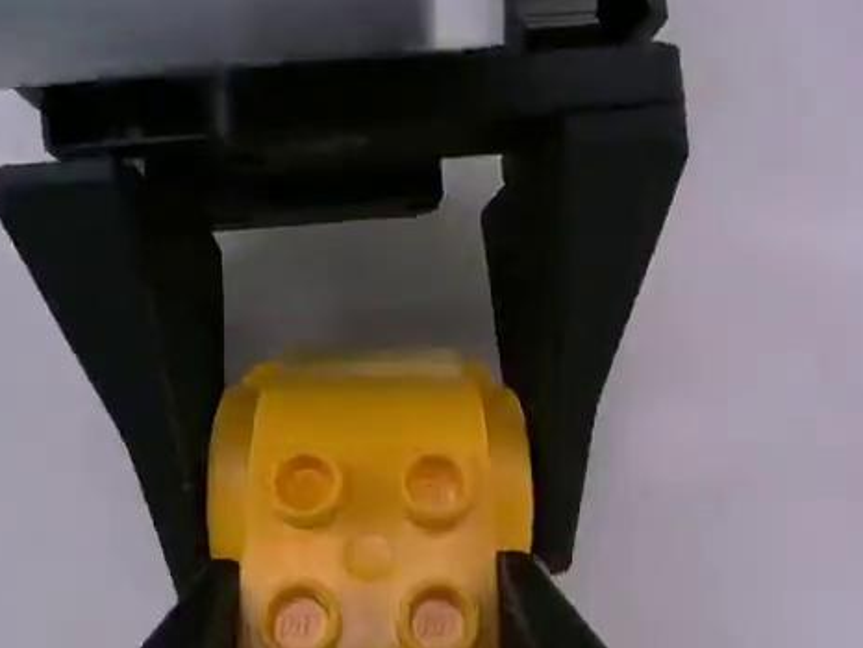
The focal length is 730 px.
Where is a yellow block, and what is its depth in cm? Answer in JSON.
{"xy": [369, 489], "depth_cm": 9.2}
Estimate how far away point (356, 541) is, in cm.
8.9
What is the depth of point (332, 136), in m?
0.101
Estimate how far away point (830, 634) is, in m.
0.135
